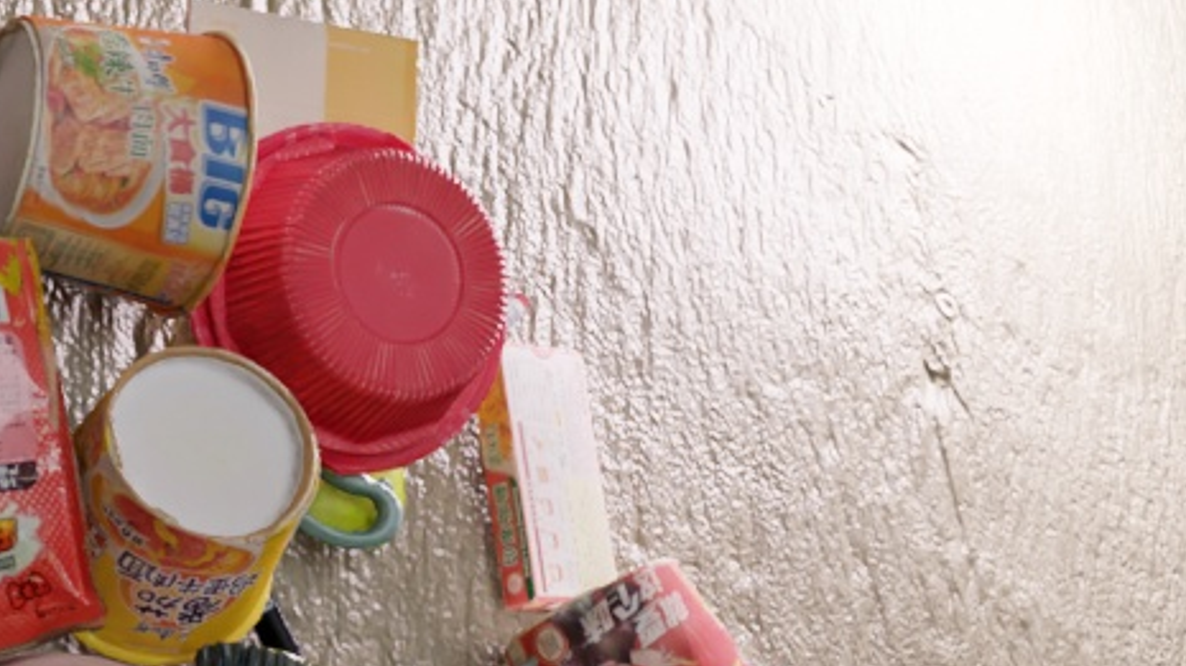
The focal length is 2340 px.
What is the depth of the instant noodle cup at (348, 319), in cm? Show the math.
Opposite edges: (350, 124), (350, 474)
True span ≈ 18.4 cm
Span in pixels = 474 − 124 = 350 px
Distance = focal length × true span / span in pixels = 2340 × 18.4 / 350 = 123.0 cm
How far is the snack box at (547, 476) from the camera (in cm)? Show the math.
Opposite edges: (511, 342), (554, 607)
True span ≈ 15.7 cm
Span in pixels = √((554 − 511)² + (607 − 342)²) = 268 px
Distance = focal length × true span / span in pixels = 2340 × 15.7 / 268 = 137.1 cm
